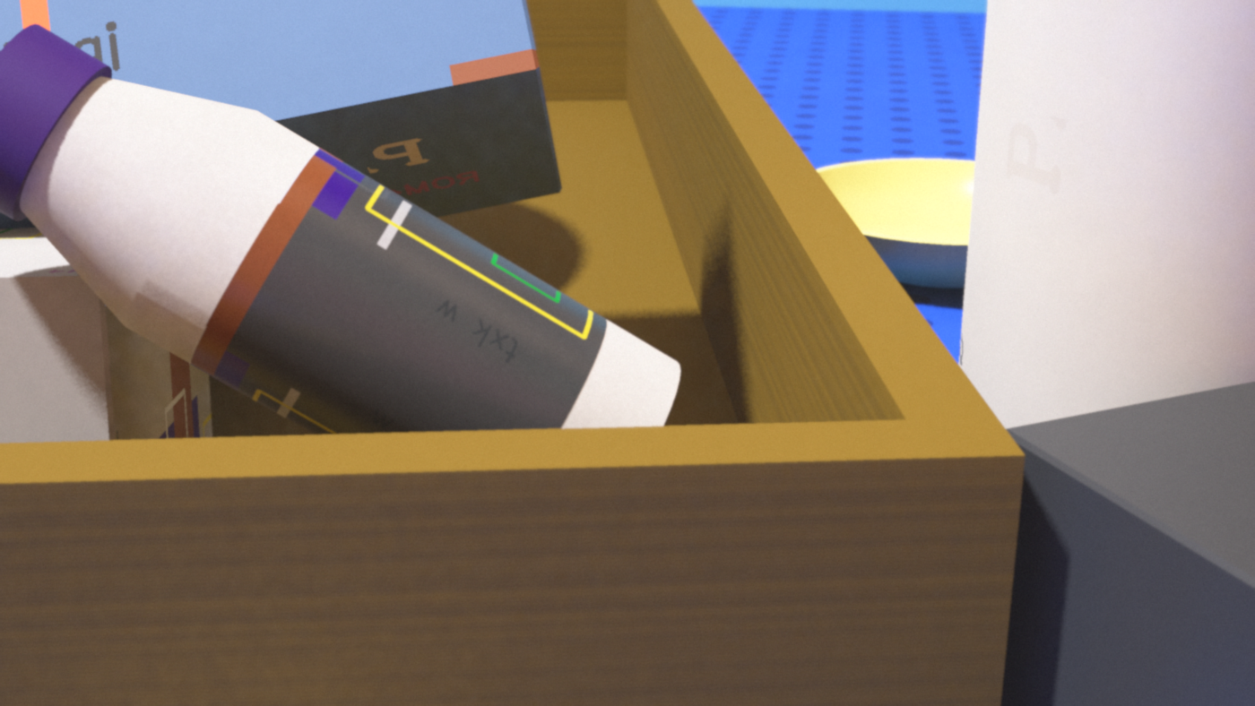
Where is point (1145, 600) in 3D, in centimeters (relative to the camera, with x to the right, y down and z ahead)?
(7.1, 3.4, 22.2)

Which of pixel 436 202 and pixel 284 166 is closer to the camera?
pixel 284 166

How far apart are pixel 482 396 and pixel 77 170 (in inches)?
2.87

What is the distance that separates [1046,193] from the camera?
11.13 inches

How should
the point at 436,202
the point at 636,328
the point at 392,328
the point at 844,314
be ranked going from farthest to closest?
the point at 636,328, the point at 436,202, the point at 844,314, the point at 392,328

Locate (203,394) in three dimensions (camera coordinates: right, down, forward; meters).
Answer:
(-0.096, 0.009, 0.365)

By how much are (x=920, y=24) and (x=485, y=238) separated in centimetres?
54.2

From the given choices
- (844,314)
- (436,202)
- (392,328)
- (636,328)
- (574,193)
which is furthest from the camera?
(574,193)

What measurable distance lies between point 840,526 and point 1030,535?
0.034m

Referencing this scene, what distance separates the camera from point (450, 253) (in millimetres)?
268

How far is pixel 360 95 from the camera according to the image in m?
0.329

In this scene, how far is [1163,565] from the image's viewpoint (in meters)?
0.218

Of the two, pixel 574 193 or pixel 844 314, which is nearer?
pixel 844 314

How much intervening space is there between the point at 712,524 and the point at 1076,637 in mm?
57

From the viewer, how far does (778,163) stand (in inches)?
15.16

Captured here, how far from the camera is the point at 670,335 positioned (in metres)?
0.483

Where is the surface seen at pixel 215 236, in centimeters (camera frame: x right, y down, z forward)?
(-6.4, -1.8, 25.4)

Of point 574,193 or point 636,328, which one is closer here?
point 636,328

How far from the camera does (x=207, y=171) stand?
25.5cm

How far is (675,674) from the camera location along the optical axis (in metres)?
0.236

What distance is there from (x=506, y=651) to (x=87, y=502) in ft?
0.203

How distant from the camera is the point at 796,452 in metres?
0.228

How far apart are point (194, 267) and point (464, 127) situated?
0.347 ft
